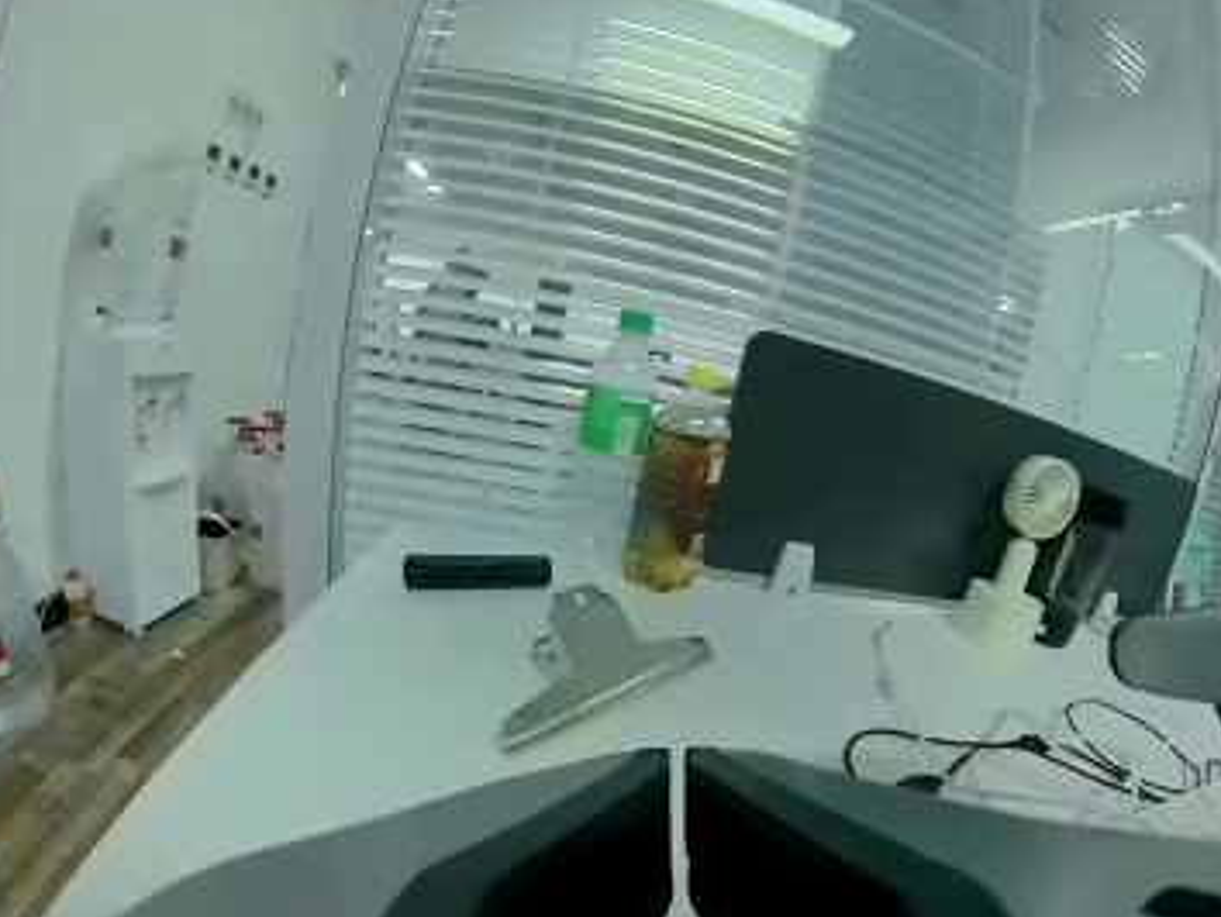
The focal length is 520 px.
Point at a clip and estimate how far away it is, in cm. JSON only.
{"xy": [598, 667], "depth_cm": 30.0}
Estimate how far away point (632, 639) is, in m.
0.330
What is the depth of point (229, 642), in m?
1.232
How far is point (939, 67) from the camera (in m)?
0.484
